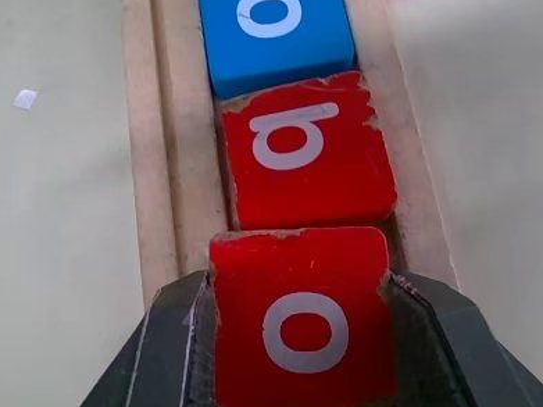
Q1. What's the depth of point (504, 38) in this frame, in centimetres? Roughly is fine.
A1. 13 centimeters

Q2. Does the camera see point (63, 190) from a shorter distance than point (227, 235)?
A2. no

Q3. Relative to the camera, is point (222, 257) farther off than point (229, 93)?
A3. no

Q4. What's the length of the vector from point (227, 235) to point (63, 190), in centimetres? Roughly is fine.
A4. 5 centimeters

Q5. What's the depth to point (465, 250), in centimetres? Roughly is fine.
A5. 11 centimeters

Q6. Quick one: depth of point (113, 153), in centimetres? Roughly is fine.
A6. 12 centimeters

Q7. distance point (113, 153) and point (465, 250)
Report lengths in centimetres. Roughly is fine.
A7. 8 centimeters

